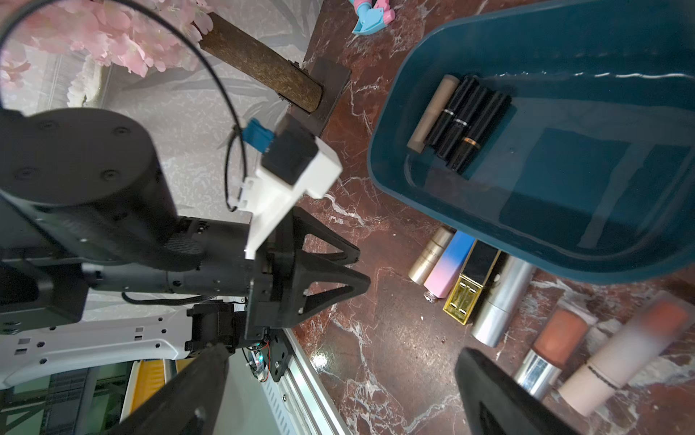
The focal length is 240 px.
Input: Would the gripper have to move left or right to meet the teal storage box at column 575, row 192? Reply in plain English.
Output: Relative to my fingers, the teal storage box is on my right.
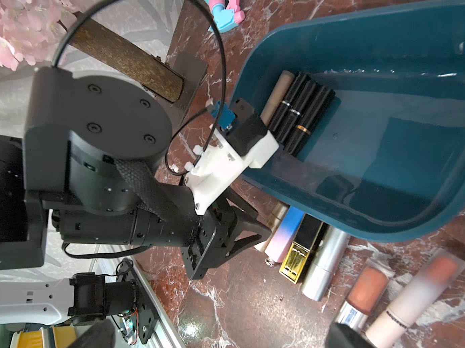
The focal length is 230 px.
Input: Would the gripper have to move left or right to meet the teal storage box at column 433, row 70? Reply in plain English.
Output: Relative to my fingers, the teal storage box is on my right.
